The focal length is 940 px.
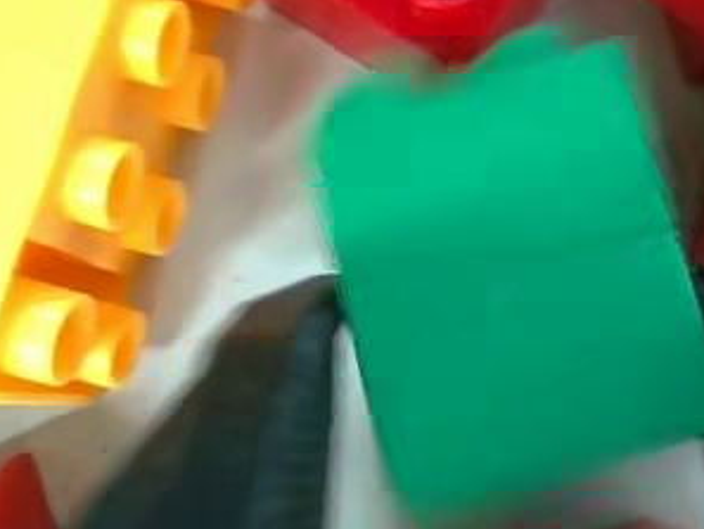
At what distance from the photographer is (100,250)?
10.4 cm

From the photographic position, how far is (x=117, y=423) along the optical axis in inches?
4.54

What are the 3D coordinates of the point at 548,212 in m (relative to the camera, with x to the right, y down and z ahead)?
(0.018, -0.005, 0.085)

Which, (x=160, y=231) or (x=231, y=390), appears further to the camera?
(x=160, y=231)

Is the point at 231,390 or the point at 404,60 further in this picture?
the point at 404,60

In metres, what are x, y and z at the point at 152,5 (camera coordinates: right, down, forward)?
(-0.020, -0.026, 0.097)

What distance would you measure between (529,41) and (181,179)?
49mm

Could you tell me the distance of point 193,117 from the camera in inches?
4.29

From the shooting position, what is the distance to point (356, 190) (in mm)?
88

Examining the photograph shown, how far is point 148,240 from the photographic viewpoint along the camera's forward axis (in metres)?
0.11

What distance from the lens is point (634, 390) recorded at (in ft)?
0.26

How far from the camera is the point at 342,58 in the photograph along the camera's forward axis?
11.9 cm

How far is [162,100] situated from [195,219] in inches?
0.68

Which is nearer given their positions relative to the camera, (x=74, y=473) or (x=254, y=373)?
(x=254, y=373)

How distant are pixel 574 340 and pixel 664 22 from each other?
55 millimetres

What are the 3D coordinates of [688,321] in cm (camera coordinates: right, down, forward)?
(3.0, 0.5, 8.0)

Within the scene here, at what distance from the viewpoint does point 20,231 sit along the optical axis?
0.293ft

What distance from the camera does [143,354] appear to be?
0.12 metres

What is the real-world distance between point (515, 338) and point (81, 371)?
0.04m

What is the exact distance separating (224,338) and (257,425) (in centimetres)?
1.3
